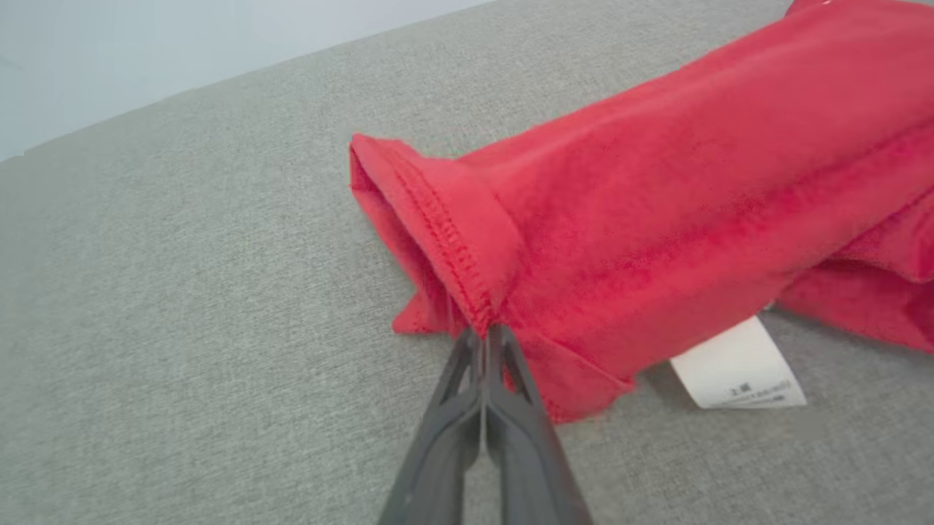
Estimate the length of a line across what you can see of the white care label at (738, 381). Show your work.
Real span ≈ 2.7 cm
Opposite edges: (696, 403), (784, 358)
Apparent span = √((784 − 696)² + (403 − 358)²) = 99 px
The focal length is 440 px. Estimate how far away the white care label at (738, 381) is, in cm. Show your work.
Depth = focal length × real span ÷ apparent span = 440 × 2.7 ÷ 99 = 12.0 cm
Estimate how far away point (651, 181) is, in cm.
12.3
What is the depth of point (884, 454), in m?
0.120
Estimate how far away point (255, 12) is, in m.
0.406
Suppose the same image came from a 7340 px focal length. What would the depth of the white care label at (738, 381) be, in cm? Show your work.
Depth = focal length × real span ÷ apparent span = 7340 × 2.7 ÷ 99 = 200.2 cm
